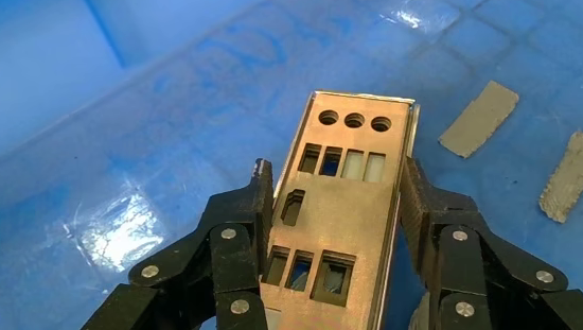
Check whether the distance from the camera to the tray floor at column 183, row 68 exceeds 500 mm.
Nope.
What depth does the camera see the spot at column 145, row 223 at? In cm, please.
About 21.3 cm.
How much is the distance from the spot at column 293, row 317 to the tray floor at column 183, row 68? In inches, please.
About 6.7 in.
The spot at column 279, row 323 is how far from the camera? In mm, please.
About 154 mm.
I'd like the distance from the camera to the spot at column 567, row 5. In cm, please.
About 25.9 cm.
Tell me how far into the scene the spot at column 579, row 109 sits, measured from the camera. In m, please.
About 0.215 m.
